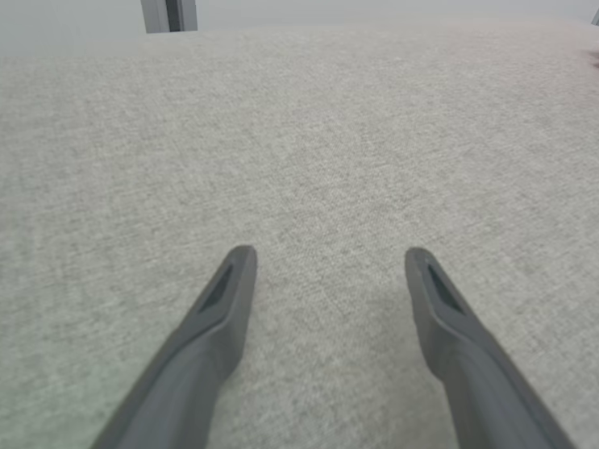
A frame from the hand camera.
Is the spot at pixel (301, 2) farther from the camera than the spot at pixel (80, 133)? -> Yes
Quick one: depth of the spot at pixel (468, 432)? -> Approximately 63 millimeters
Which object has the greater depth, the spot at pixel (349, 293) or the spot at pixel (400, 52)? -> The spot at pixel (400, 52)
What's the camera depth reading for the spot at pixel (213, 253)? -> Approximately 118 millimeters
Taking 200 millimeters as the threshold, is the spot at pixel (301, 201) beyond it from the camera? -> No
